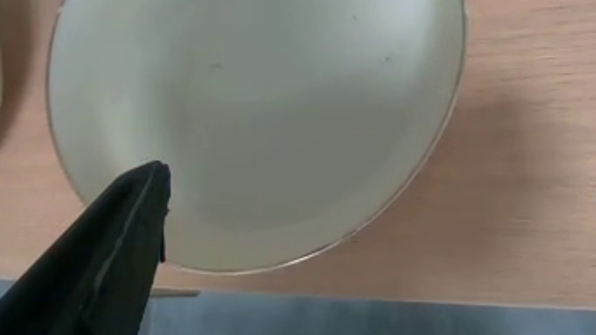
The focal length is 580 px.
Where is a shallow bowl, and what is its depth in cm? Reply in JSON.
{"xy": [255, 58], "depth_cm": 22.5}
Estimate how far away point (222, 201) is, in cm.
21.3
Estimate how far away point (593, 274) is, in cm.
17.9
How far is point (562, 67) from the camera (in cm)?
19.7
